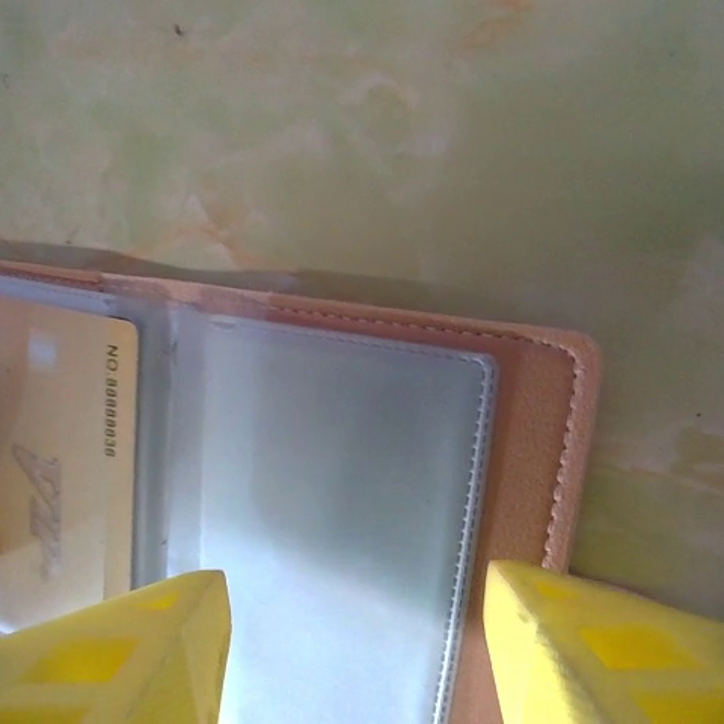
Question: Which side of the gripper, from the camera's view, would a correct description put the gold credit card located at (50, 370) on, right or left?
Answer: left

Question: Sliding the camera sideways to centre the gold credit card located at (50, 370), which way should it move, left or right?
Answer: left

